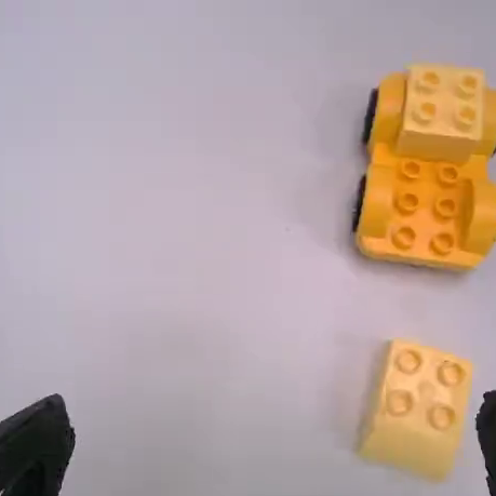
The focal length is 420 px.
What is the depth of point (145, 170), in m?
0.217
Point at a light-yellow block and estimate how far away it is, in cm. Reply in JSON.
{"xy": [443, 114], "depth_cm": 17.3}
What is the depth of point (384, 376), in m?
0.161
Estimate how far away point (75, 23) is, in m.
0.250
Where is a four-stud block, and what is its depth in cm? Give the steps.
Position in the image: (418, 403)
Edge pixels: (400, 468), (435, 349)
Span in the image = √((435 - 400)² + (468 - 349)²) = 124 px
True span ≈ 4.6 cm
Depth = focal length · true span / span in the image = 420 · 4.6 / 124 = 15.6 cm
